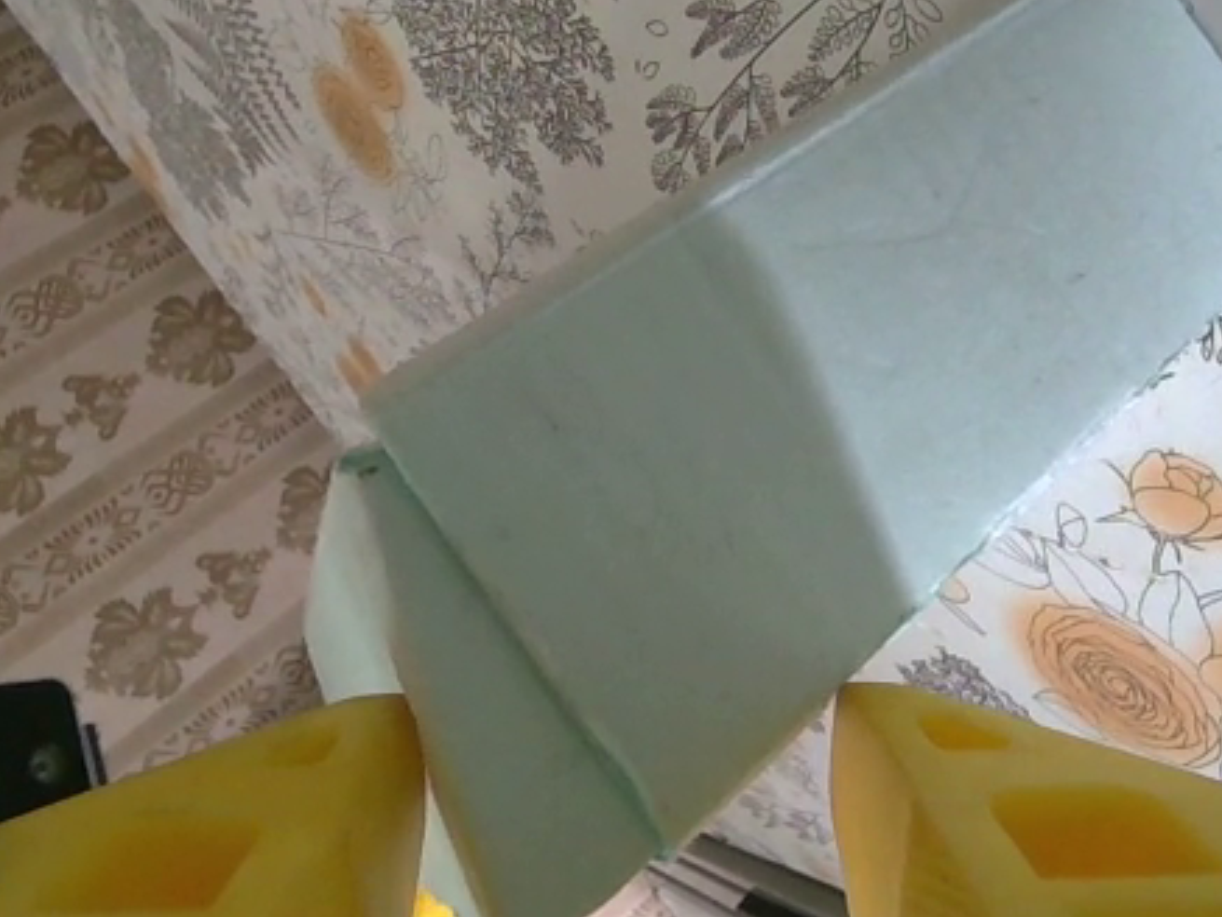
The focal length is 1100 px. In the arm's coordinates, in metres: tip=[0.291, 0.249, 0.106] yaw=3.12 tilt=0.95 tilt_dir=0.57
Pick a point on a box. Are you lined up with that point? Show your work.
Box: at (837, 409)
Where the gripper would land if lowered straight down: (631, 739)
Error right in the image ≈ -0.006 m (measured in the arm's xy plane; from this camera angle, the point appears right of the landing spot)
Error up in the image ≈ 0.013 m
Image right, in the arm's axes = (cos(yaw), sin(yaw)) = (cos(3.12), sin(3.12)) = (-1.000, 0.022)
Image up, in the arm's axes = (-sin(yaw), cos(yaw)) = (-0.022, -1.000)
Move = error right × image right + error up × image up = -0.006 × (-1.000, 0.022) + 0.013 × (-0.022, -1.000) = (0.006, -0.013) m
Goal = tip + move = (0.291, 0.249) + (0.006, -0.013) = (0.297, 0.236) m
Length of the move = √(0.006² + (-0.013)²) = 0.014 m
Lined up (within 0.02 m)? 0.014 < 0.02, so yes
